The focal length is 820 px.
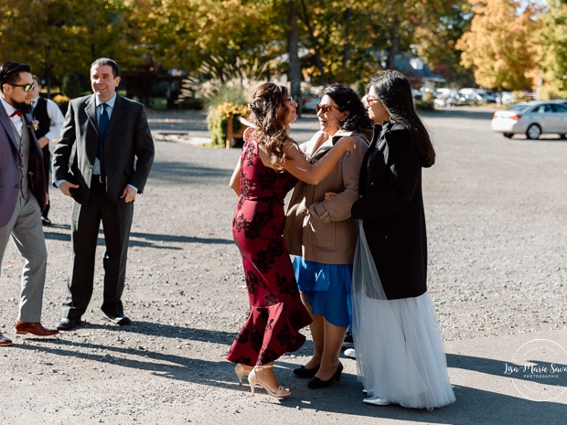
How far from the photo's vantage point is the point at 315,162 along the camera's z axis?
4.84 m

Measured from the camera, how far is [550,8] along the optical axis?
154ft

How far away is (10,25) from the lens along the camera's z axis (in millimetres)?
38921

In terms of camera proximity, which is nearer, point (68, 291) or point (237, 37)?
point (68, 291)

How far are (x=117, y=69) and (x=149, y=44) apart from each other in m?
46.3

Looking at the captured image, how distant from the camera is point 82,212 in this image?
6.34 meters

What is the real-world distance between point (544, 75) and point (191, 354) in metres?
54.4

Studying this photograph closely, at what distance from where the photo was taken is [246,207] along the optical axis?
16.1 ft

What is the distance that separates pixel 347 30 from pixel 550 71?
13162 mm

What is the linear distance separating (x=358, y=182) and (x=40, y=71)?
42942 millimetres

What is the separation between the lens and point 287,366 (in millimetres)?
5555

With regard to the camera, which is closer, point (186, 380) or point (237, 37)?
point (186, 380)

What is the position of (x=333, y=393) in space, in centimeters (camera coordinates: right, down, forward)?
(31, 111, 504)

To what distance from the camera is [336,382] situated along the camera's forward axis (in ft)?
17.2

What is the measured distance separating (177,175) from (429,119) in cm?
2923

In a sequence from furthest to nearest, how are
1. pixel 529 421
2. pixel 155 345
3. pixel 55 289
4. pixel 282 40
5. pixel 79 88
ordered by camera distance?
pixel 282 40
pixel 79 88
pixel 55 289
pixel 155 345
pixel 529 421

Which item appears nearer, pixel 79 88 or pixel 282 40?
pixel 79 88

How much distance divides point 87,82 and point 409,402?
5014 centimetres

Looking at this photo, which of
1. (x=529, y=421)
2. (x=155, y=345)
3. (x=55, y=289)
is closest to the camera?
(x=529, y=421)

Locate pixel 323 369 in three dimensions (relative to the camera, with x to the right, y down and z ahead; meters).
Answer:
(0.25, 0.98, 5.13)

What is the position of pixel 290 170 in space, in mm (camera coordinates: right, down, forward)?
(40, -244, 4762)

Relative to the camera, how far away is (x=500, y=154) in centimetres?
2340

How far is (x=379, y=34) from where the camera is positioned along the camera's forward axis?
59.8m
